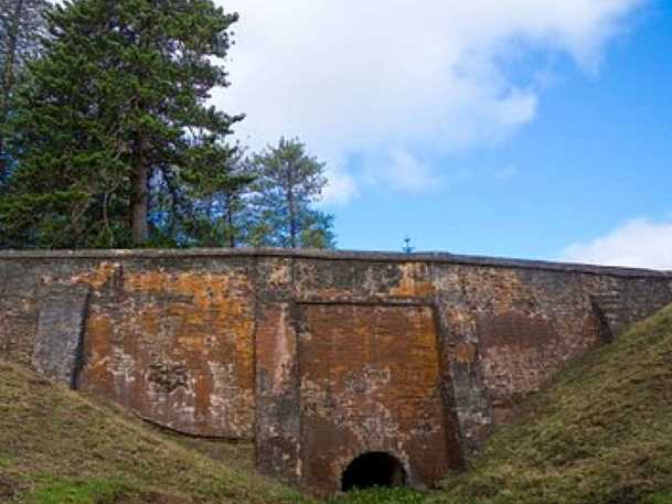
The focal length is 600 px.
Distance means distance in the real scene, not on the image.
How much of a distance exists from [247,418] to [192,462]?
247cm

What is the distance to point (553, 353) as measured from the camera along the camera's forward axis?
14.2m

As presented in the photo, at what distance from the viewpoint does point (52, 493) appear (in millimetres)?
6055

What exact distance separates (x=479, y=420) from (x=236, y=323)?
5286 mm

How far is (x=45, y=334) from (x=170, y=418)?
3039 mm

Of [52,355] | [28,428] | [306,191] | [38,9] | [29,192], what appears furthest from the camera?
[306,191]

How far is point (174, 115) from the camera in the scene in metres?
16.8

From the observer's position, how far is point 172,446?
9.65 m

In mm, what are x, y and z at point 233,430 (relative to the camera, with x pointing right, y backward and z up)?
(-1954, -11206, -3400)

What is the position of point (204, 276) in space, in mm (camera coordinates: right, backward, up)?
(-2771, -12456, -514)

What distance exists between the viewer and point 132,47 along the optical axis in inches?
632

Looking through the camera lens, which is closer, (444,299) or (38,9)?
(444,299)

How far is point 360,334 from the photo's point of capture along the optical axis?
1268cm

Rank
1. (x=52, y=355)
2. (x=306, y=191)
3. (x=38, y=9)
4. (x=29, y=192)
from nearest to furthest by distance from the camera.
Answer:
(x=52, y=355), (x=29, y=192), (x=38, y=9), (x=306, y=191)

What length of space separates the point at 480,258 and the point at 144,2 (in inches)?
456

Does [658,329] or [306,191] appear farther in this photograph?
[306,191]

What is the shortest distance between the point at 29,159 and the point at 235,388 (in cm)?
919

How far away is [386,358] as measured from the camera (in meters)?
12.6

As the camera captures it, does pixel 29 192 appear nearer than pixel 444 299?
No

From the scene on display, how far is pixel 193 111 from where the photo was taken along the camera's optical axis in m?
17.0

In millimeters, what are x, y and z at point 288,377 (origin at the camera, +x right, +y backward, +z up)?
(-937, -11655, -2464)

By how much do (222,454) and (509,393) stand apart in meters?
6.33

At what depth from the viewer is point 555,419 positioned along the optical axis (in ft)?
38.0
